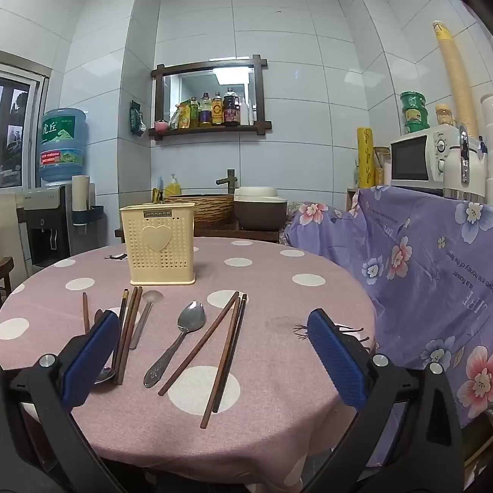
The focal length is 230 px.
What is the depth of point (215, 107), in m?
1.231
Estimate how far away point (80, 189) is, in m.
0.926
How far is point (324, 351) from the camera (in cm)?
8.7
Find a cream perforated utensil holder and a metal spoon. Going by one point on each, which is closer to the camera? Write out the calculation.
Cream perforated utensil holder: at (158, 231), depth ≈ 42.7 cm
Metal spoon: at (192, 319), depth ≈ 31.0 cm
Compare the depths: 31.0 < 42.7
Closer to the camera: metal spoon
